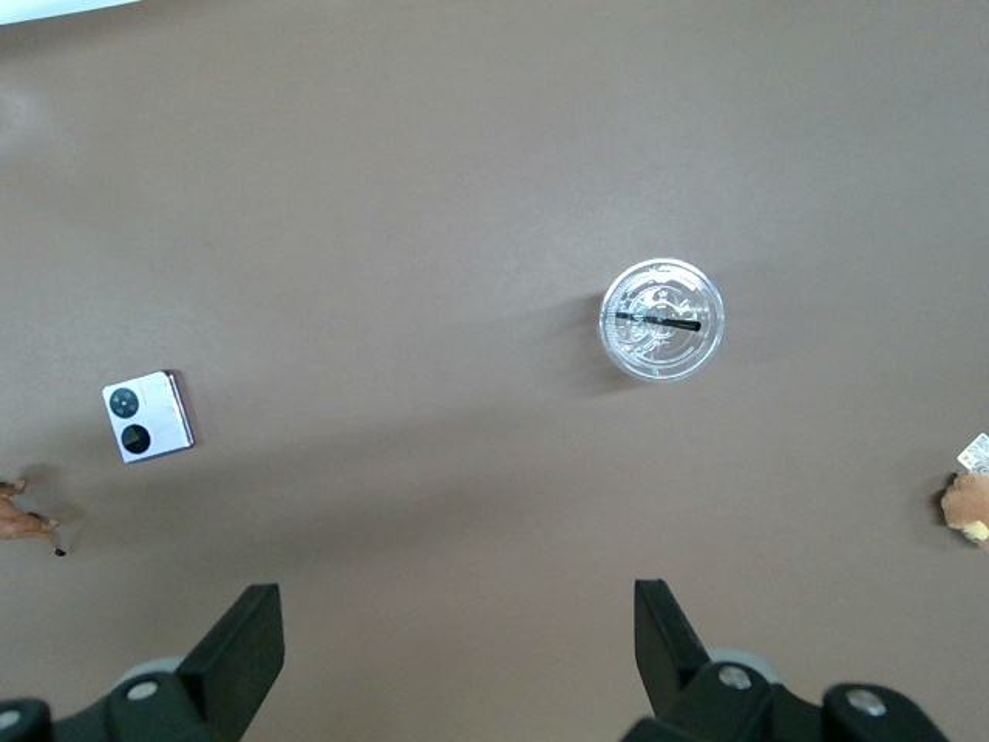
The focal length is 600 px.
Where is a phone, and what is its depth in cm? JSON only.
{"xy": [149, 418], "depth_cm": 63.6}
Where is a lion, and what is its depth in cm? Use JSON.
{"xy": [17, 513], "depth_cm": 62.8}
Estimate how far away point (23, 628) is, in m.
0.674
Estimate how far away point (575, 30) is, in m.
0.583
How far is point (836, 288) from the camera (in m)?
0.595
